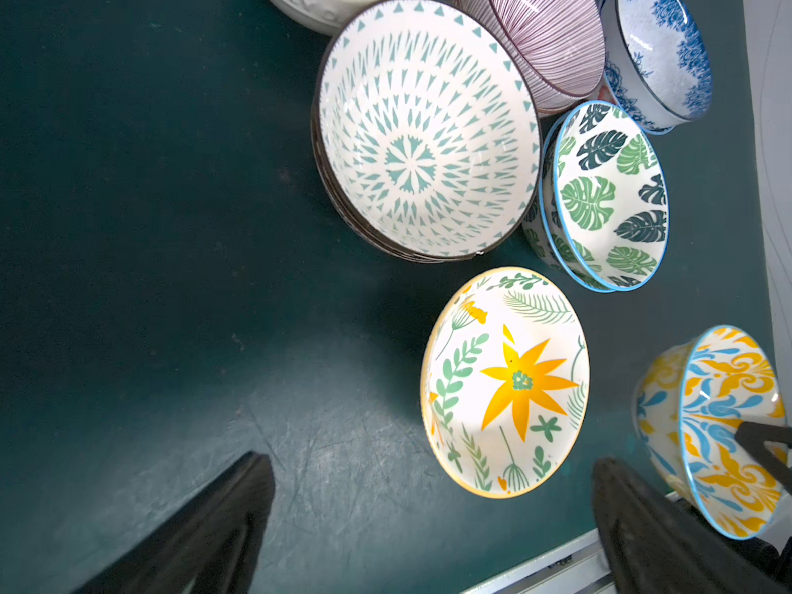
Aligning the claw with the blue-and-white bowl at 659,66 in the gripper frame takes 19 cm to the right and 11 cm up.
Measured left/right from the fingertips, the flower bowl at 505,371 sits 5 cm to the right.
The blue-and-white bowl at 659,66 lies ahead of the gripper tips, along the gripper axis, by 27 cm.
